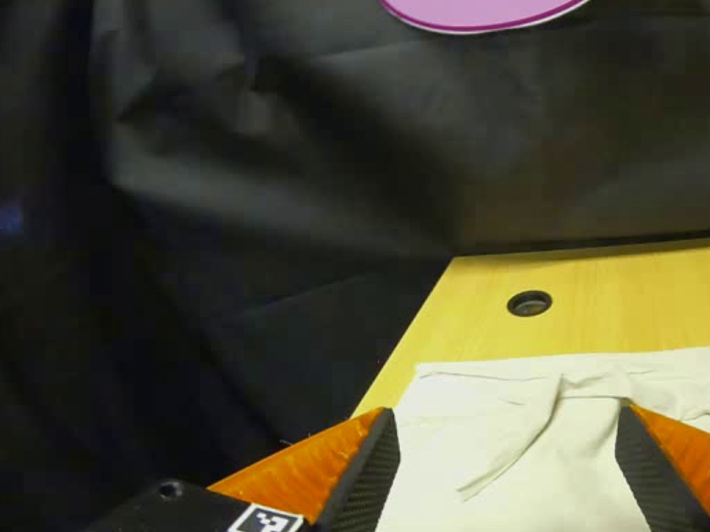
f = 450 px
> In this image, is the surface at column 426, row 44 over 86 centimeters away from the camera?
No
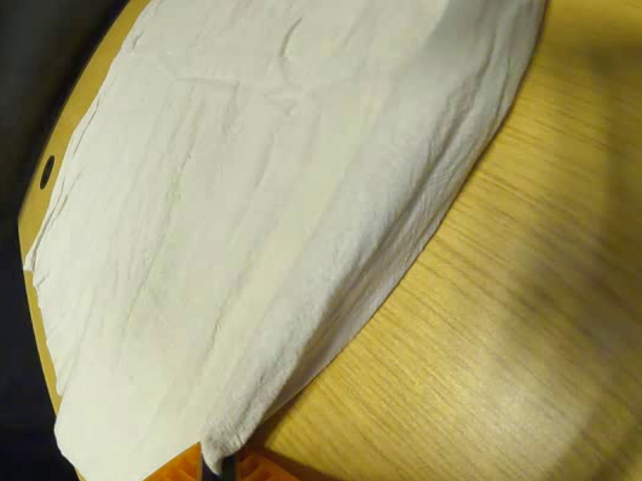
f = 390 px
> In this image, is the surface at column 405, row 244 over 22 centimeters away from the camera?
No
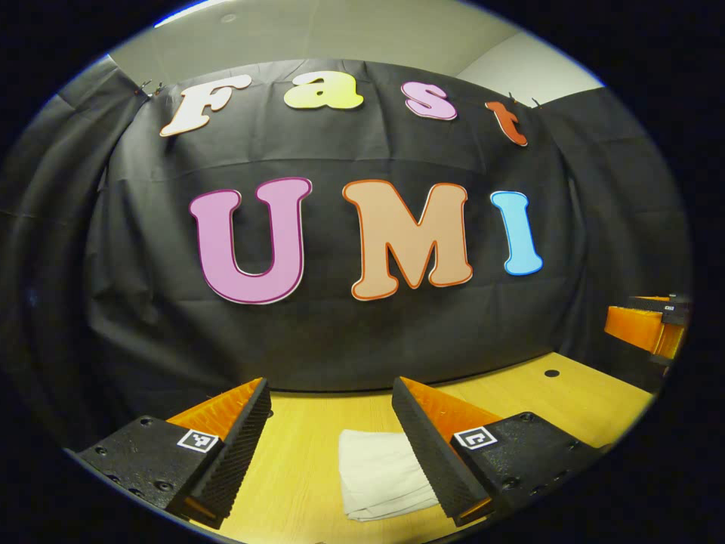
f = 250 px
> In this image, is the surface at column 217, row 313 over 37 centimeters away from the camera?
Yes
